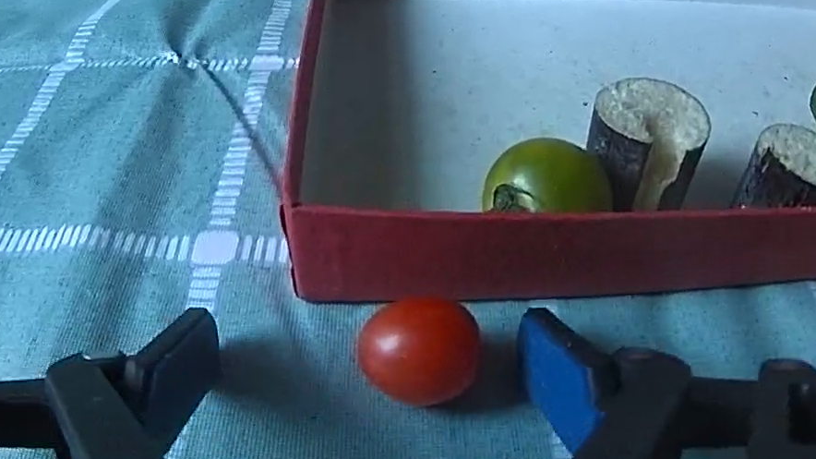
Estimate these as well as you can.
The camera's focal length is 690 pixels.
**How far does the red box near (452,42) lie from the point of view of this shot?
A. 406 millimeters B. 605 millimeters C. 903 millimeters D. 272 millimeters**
D.

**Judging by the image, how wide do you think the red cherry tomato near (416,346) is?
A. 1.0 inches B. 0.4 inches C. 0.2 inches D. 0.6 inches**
A.

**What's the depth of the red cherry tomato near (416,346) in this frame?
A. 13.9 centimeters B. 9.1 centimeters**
A.

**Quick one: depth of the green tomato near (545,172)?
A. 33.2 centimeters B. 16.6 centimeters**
B.

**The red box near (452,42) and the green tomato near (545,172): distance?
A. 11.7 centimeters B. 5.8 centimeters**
A.

